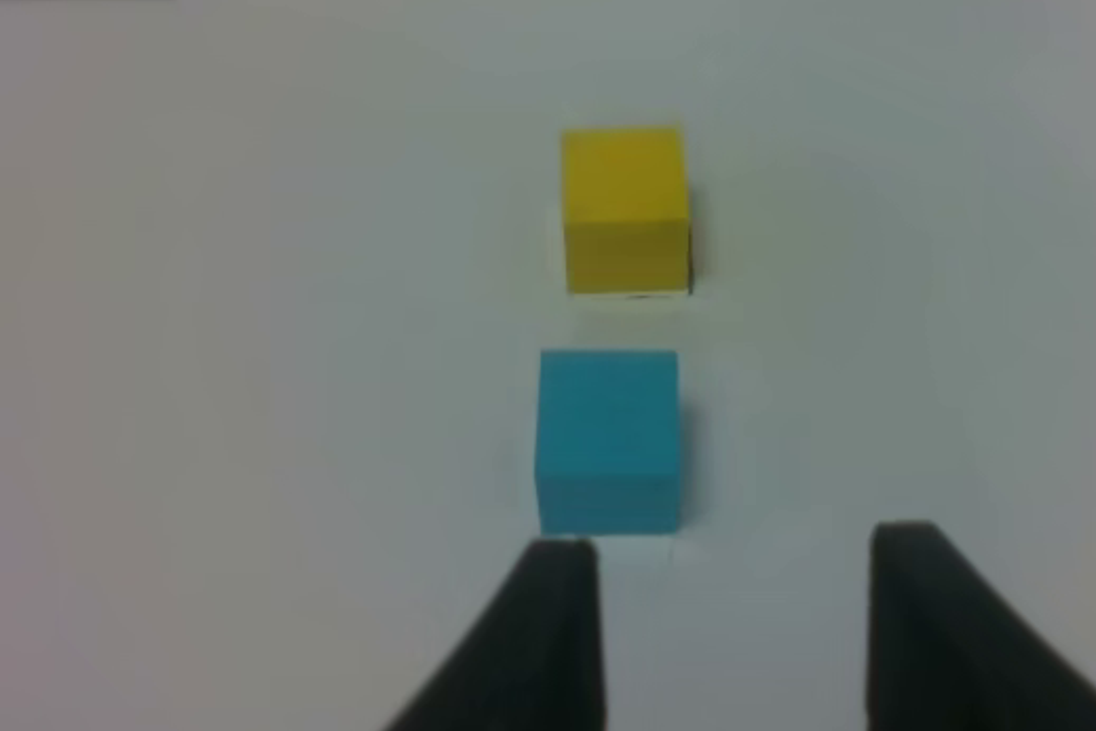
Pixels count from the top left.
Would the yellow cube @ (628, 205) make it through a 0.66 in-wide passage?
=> No.
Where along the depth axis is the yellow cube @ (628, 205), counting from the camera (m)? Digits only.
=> 0.408
